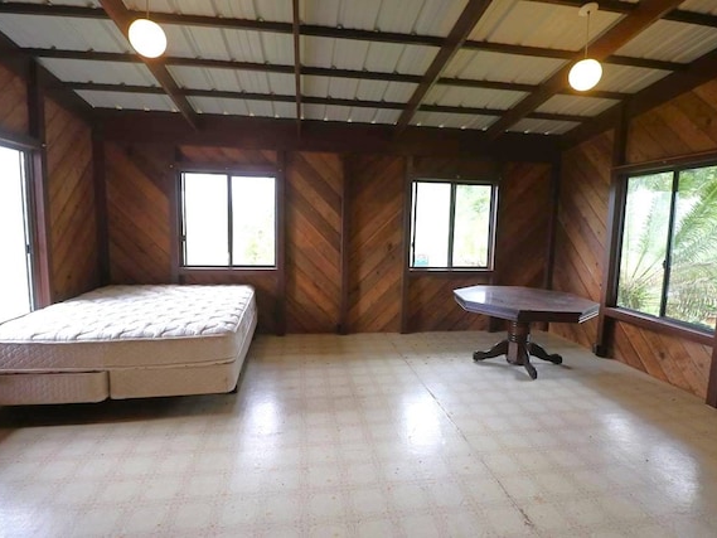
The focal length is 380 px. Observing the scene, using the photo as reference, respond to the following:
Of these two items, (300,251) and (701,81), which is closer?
(701,81)

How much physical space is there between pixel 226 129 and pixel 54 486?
139 inches

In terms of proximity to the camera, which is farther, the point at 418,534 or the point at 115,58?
the point at 115,58

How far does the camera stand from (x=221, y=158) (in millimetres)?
4342

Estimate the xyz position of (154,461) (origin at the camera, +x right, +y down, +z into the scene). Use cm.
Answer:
(-114, 107, 209)

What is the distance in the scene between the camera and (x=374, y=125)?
439 cm

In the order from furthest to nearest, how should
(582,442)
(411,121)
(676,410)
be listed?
(411,121) > (676,410) > (582,442)

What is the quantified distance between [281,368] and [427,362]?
4.69 feet

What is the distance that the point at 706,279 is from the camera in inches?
120

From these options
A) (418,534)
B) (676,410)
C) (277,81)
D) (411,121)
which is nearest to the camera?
(418,534)

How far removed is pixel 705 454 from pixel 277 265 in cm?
392

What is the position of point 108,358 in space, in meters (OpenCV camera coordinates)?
(-1.66, 0.59, 2.49)

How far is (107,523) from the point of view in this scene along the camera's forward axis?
5.42ft

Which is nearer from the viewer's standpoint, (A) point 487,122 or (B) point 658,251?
(B) point 658,251

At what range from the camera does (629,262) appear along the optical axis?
382 centimetres

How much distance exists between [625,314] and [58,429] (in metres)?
4.78

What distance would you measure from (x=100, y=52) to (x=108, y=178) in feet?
5.32

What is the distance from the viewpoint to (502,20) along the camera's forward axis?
2550mm

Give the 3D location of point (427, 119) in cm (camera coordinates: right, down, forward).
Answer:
(77, -168, 423)

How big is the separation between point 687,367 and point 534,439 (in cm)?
180

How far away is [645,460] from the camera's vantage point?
2184 mm

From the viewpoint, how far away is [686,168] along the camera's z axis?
3.20 metres

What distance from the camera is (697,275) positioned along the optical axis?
123 inches
